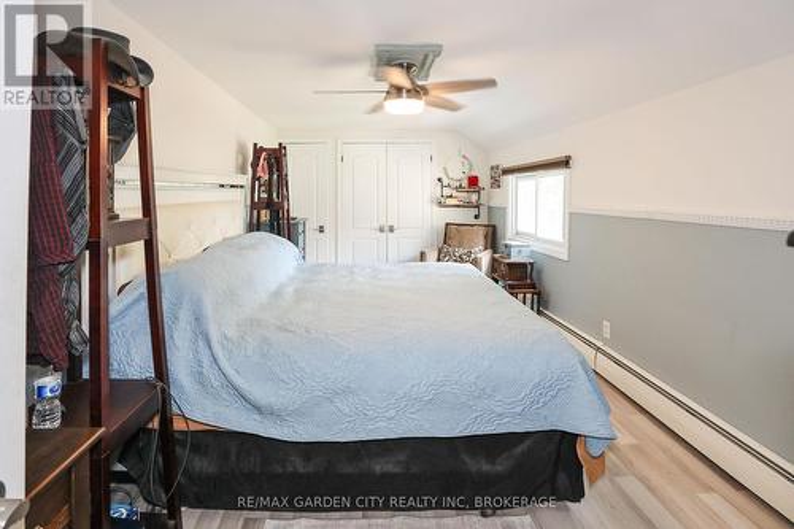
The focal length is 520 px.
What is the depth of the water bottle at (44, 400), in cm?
132.8
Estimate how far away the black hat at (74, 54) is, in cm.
141.6
